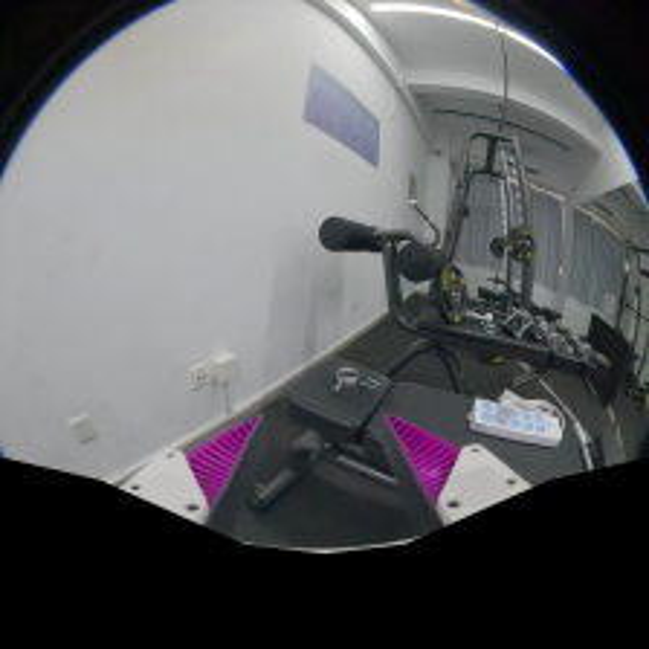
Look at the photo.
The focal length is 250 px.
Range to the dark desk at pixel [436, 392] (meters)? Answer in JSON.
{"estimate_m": 0.633}

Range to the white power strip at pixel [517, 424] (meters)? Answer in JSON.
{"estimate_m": 0.439}

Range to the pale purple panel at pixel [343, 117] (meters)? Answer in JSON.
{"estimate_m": 1.148}

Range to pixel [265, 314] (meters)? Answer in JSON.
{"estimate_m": 1.119}

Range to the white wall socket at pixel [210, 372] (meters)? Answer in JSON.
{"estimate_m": 0.908}

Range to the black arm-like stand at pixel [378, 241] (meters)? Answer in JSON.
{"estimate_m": 1.101}

